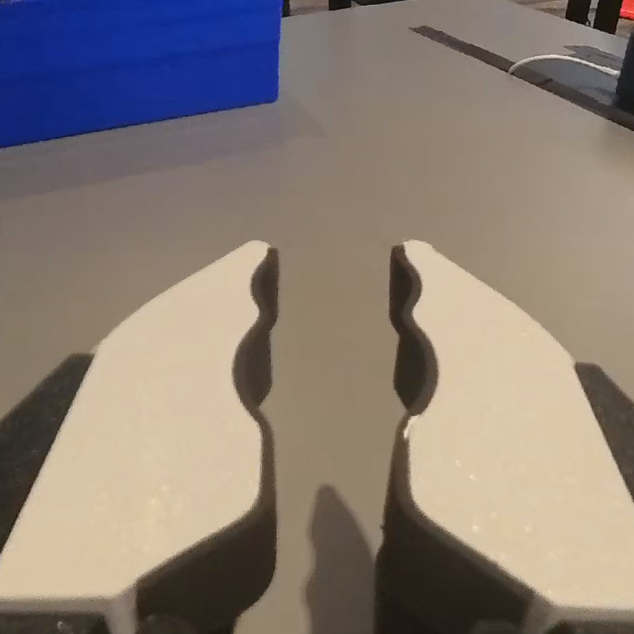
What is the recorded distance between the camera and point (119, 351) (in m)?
0.095

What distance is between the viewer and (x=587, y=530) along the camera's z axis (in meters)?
0.070

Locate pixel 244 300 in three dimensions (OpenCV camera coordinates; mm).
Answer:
(-12, -3, 107)

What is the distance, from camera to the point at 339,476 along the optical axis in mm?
243

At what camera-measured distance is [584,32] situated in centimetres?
68.0

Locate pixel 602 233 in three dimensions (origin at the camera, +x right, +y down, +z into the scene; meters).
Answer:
(0.168, -0.050, 0.367)

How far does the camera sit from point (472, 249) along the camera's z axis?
0.359 metres

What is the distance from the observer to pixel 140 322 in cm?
10.2

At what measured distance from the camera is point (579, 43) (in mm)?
650

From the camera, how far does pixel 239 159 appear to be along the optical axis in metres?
0.457

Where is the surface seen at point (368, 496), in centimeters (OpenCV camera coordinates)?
(1.9, 6.5, 23.6)

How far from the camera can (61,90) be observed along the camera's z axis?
468 mm
